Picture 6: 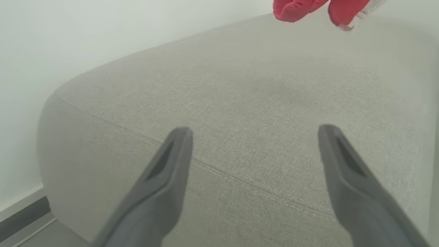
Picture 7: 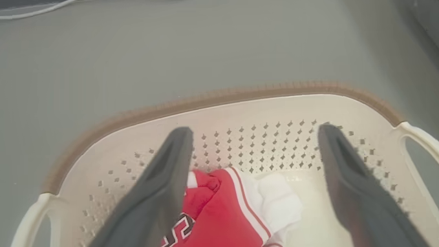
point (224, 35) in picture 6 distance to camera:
68.0 centimeters
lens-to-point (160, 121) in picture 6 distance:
40.9 centimeters
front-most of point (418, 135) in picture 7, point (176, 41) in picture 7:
Point (418, 135) in picture 7
